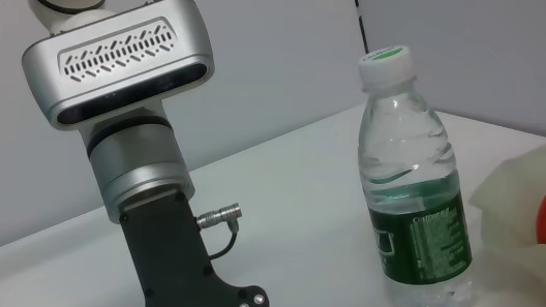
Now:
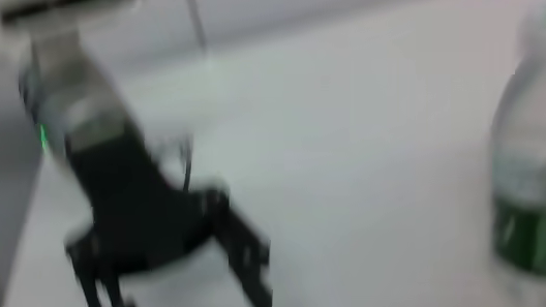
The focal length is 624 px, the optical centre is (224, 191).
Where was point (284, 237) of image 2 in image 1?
out of view
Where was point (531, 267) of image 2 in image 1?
[417, 275]
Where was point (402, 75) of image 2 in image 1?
[290, 193]
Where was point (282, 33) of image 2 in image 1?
hidden
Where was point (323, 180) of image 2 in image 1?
[239, 273]
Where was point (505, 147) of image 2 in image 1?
[368, 175]
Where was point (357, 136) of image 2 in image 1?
[262, 238]
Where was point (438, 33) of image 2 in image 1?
[312, 162]
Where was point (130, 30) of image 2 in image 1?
[45, 203]
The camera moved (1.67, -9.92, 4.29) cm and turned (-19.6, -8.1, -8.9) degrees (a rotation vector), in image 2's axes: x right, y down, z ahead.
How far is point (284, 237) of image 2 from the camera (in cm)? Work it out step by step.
Match in image 1: out of view, so can't triangulate
Estimated depth ≈ 45.0 cm
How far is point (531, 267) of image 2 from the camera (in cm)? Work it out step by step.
Match in image 1: (417, 275)
Lens distortion: small
Without the rotation = (417, 275) rotated by (19.6, 8.1, 8.9) degrees = (521, 97)
Parallax in y = 97 - 267 = -170 px
Pixels from centre = 97 - 191 = -94 px
Depth = (focal length · move down - pixels from centre · move ahead) / parallax = (624 · (-9.92) - (-94) · 4.29) / (-170) = (-6190.08 - (-403.26)) / (-170) = -5786.82 / (-170) = 34.0 cm
